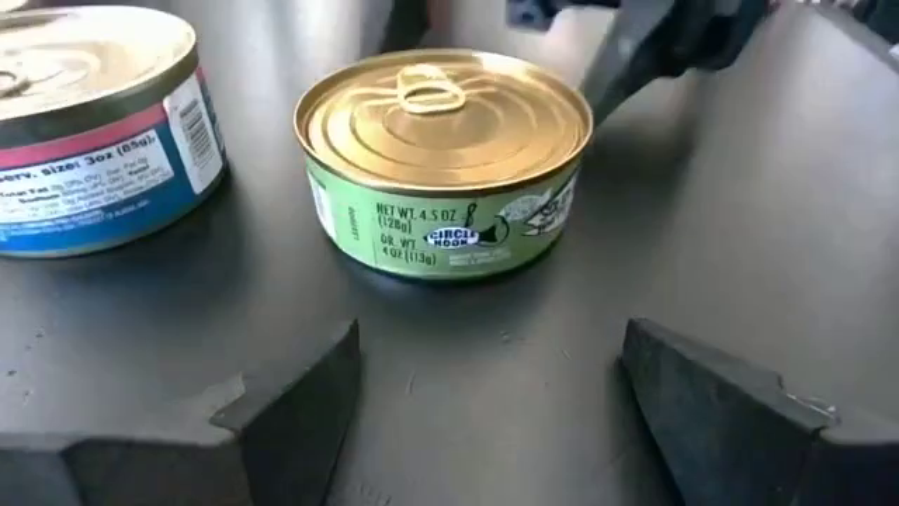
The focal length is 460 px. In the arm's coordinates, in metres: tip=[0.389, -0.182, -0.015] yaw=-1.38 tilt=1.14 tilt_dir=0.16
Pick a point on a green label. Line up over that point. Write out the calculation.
Green label: at (443, 235)
Going straight down, the gripper lands at: (493, 346)
Gap right in the image ≈ -0.013 m
Gap up in the image ≈ 0.022 m
Image right, in the arm's axes = (cos(yaw), sin(yaw)) = (cos(-1.38), sin(-1.38)) = (0.190, -0.982)
Image up, in the arm's axes = (-sin(yaw), cos(yaw)) = (0.982, 0.190)
Move = gap right × image right + gap up × image up = -0.013 × (0.190, -0.982) + 0.022 × (0.982, 0.190) = (0.019, 0.017) m
Target = tip + move = (0.389, -0.182) + (0.019, 0.017) = (0.408, -0.165) m
Length of the move = √(0.019² + 0.017²) = 0.025 m
Already lined up (within 0.02 m)? 0.025 ≥ 0.02, so no
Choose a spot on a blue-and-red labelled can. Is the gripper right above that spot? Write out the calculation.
Blue-and-red labelled can: at (84, 127)
Going straight down, the gripper lands at: (493, 346)
Gap right in the image ≈ -0.108 m
Gap up in the image ≈ 0.042 m
Image right, in the arm's axes = (cos(yaw), sin(yaw)) = (cos(-1.38), sin(-1.38)) = (0.190, -0.982)
Image up, in the arm's axes = (-sin(yaw), cos(yaw)) = (0.982, 0.190)
Move = gap right × image right + gap up × image up = -0.108 × (0.190, -0.982) + 0.042 × (0.982, 0.190) = (0.021, 0.114) m
Target = tip + move = (0.389, -0.182) + (0.021, 0.114) = (0.410, -0.068) m
Length of the move = √(0.021² + 0.114²) = 0.116 m
Lined up (within 0.02 m)? 0.116 ≥ 0.02, so no
